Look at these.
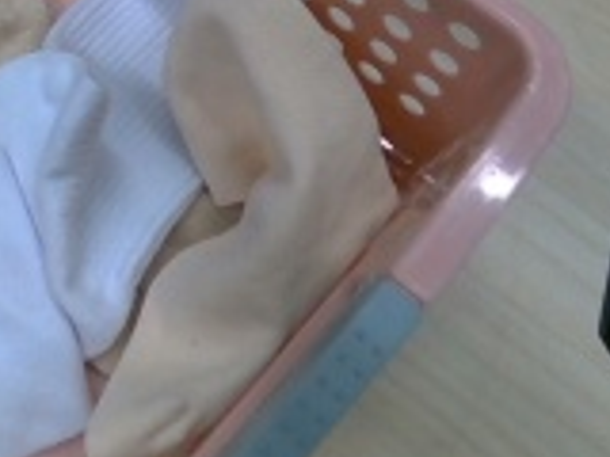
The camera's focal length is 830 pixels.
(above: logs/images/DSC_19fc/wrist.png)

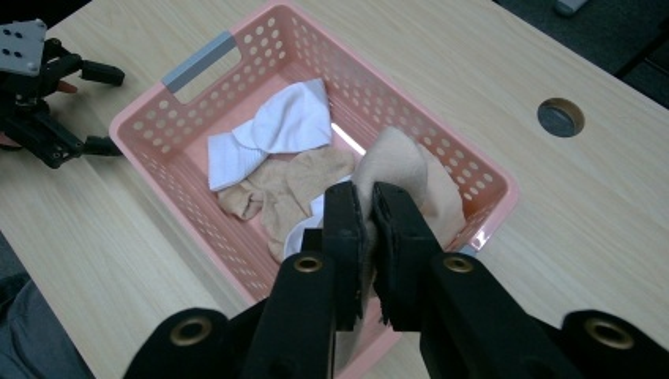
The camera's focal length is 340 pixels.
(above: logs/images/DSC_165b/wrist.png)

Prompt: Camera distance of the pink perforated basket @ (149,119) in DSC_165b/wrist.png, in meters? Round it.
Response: 0.32

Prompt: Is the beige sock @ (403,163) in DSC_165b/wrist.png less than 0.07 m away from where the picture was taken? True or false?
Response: false

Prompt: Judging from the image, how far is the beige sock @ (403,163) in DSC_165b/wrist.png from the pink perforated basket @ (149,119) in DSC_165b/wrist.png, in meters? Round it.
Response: 0.28

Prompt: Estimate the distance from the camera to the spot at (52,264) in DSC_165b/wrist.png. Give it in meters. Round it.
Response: 0.35

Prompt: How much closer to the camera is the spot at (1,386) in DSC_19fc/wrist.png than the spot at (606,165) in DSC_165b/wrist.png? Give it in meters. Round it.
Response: 0.12

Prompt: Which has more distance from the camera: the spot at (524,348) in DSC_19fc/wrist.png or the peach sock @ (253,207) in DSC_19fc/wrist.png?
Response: spot at (524,348) in DSC_19fc/wrist.png

